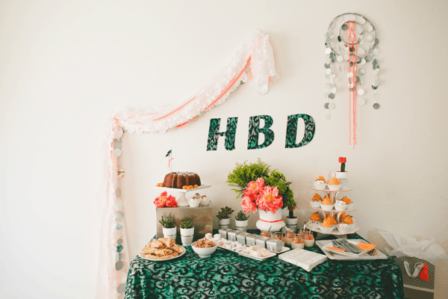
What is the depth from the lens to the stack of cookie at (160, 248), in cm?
144.7
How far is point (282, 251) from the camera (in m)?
1.49
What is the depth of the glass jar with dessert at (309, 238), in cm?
154.3
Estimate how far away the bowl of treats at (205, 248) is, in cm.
143.7
